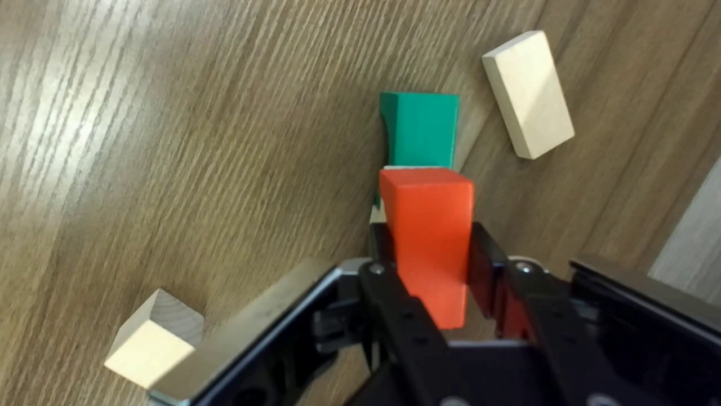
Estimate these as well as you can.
<question>Estimate the extra distance from the camera to the green block near 425,129 compared with the orange block near 434,247. Use centimetres.</question>
<answer>That's about 3.1 cm.</answer>
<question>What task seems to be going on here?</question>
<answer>Picking up or stacking blocks</answer>
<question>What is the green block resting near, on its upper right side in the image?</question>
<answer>A plain wooden block</answer>
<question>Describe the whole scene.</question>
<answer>A wrist camera looks down on a brown wood-grain surface with toy blocks on it. A black gripper reaches in from the bottom around a bright orange-red block, with a green block just beyond it. Plain pale wooden blocks lie at the upper right and lower left.</answer>
